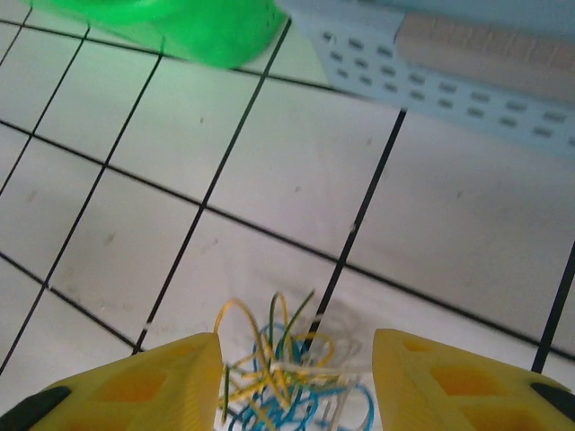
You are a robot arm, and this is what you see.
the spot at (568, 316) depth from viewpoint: 0.158 m.
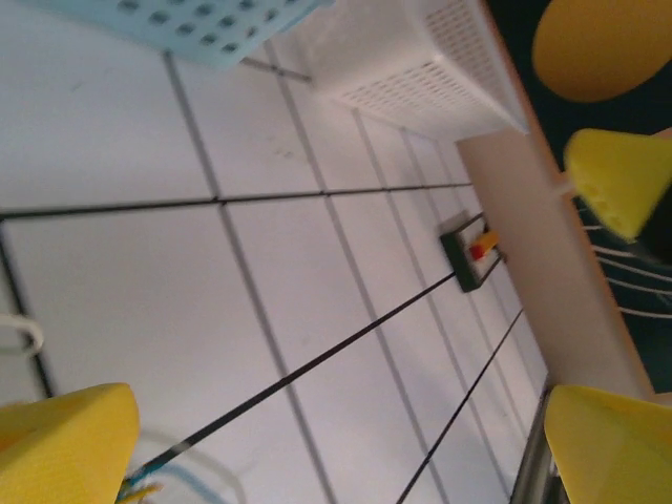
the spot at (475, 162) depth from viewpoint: 0.682 m.
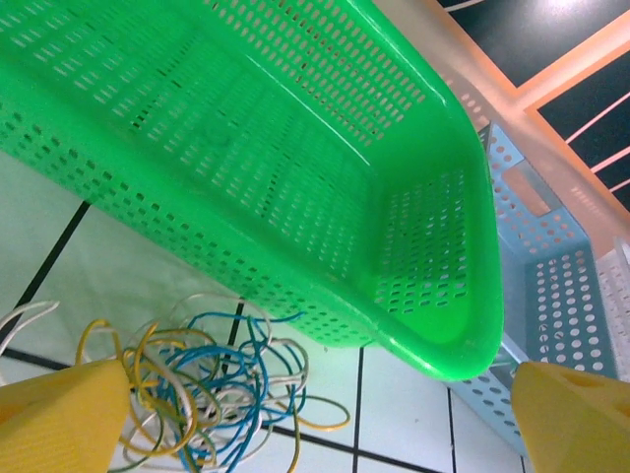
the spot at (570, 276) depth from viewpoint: 0.442 m.
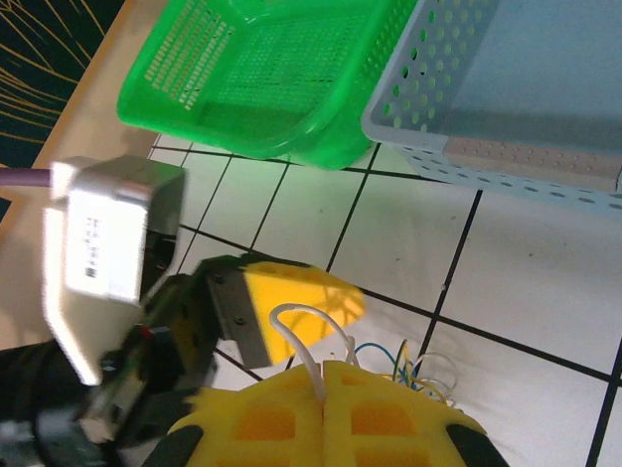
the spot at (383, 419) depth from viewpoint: 0.071 m.
